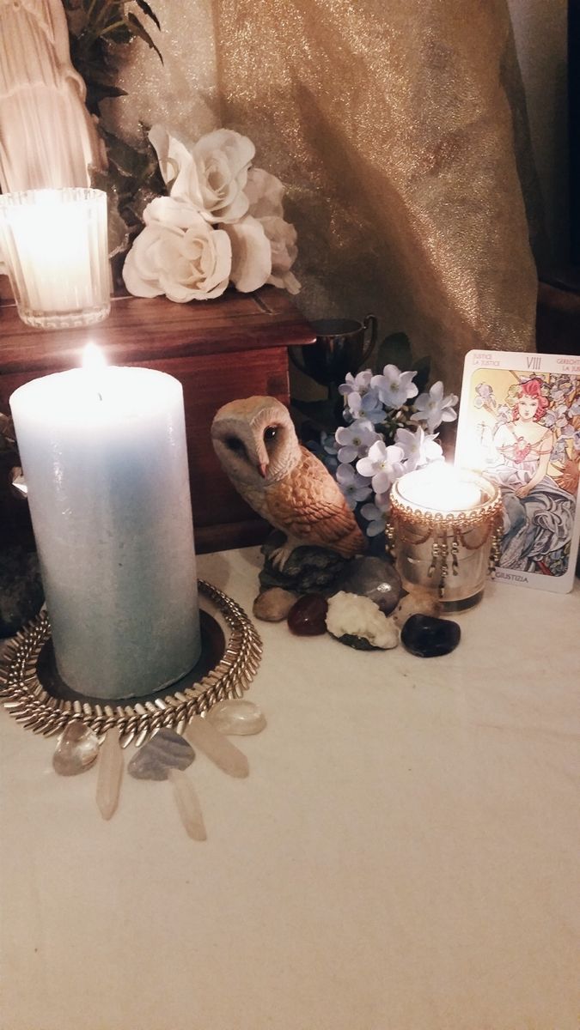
How far does the glass votive holder at pixel 446,532 lie from the point of view of this shot? In centimetres, please. No need to be exact. Don't use digits.
=> fifty-six centimetres
Give the depth of the pale blue flower bunch relative to the camera. In centimetres, please. No need to be exact. Don't use digits.
=> sixty-two centimetres
Let's figure out how wide the glass votive holder at pixel 446,532 is. In centimetres, please. No need to be exact. Don't use digits.
=> five centimetres
Estimate, in the real 3D scene, the distance from the pale blue flower bunch at pixel 385,437 to the glass votive holder at pixel 446,532. In centimetres, please. No need to be exact. Don't use digits.
=> seven centimetres
